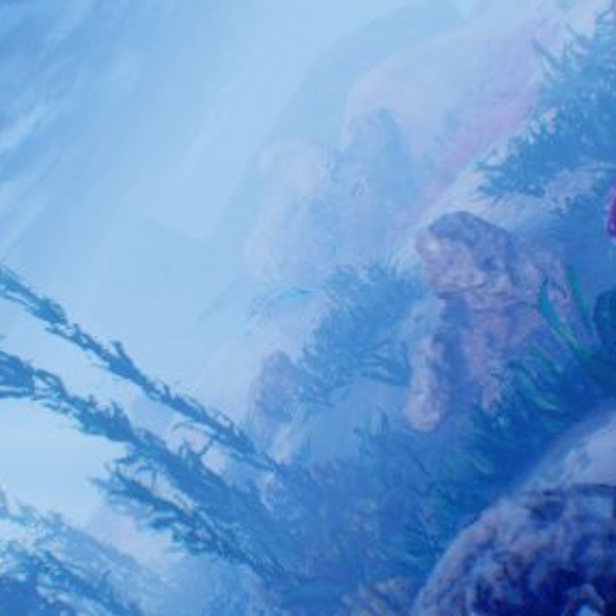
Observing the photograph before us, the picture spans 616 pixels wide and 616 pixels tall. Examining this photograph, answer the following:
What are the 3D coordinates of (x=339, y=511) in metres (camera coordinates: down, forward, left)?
(3.76, 13.06, -0.56)

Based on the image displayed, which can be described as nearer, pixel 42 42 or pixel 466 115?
pixel 42 42

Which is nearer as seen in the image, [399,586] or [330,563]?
[399,586]

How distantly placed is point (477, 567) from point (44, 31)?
1994 centimetres

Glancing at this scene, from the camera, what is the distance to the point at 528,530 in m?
5.07

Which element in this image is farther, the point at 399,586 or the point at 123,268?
the point at 123,268

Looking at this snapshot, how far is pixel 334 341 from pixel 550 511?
1183 cm

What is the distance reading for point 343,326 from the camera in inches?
655

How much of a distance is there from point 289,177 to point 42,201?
11349 millimetres

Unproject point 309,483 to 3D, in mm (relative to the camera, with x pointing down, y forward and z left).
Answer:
(3196, 12826, 6)

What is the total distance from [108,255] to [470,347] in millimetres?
48223

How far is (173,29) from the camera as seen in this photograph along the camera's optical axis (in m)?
31.9

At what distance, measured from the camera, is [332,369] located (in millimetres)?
15517

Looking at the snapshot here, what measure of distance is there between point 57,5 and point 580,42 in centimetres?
1436

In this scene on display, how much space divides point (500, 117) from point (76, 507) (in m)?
45.3

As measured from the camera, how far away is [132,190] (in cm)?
4760

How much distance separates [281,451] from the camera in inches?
669

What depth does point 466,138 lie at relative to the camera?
1911cm

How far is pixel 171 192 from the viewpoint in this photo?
66.3 meters

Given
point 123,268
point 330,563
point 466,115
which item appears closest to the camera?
point 330,563

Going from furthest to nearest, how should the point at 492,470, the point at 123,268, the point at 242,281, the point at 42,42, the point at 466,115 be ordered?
the point at 123,268 → the point at 242,281 → the point at 466,115 → the point at 42,42 → the point at 492,470

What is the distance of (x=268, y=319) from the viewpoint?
1021 inches

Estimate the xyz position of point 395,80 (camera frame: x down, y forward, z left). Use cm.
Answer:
(-881, 2635, -331)
